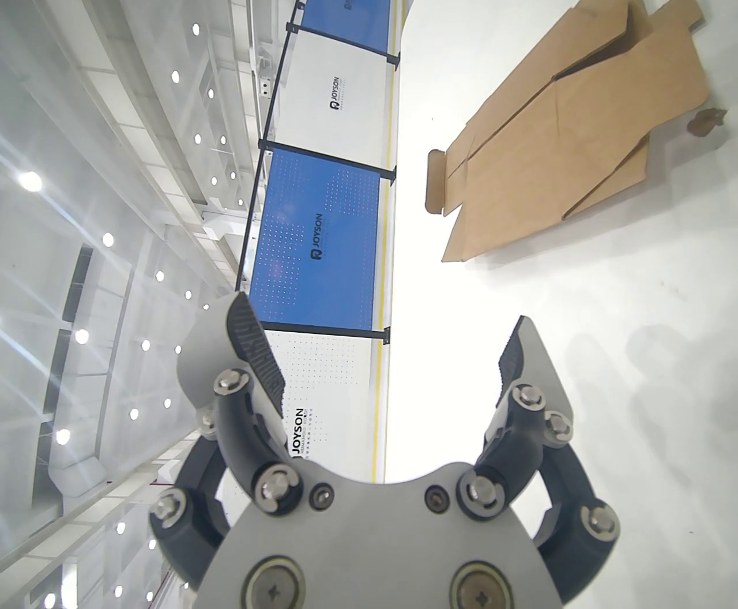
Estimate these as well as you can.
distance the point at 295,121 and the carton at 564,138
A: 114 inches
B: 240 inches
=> A: 114 inches
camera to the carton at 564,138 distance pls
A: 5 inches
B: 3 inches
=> A: 5 inches
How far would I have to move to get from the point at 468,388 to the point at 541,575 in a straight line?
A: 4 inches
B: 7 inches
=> B: 7 inches
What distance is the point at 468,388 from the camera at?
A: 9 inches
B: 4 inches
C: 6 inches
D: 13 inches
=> A: 9 inches
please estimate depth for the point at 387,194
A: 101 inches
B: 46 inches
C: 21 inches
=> A: 101 inches
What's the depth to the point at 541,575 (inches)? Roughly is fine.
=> 2 inches.
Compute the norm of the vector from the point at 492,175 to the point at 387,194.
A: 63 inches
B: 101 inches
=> B: 101 inches
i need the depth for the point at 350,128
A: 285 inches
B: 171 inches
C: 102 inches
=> C: 102 inches
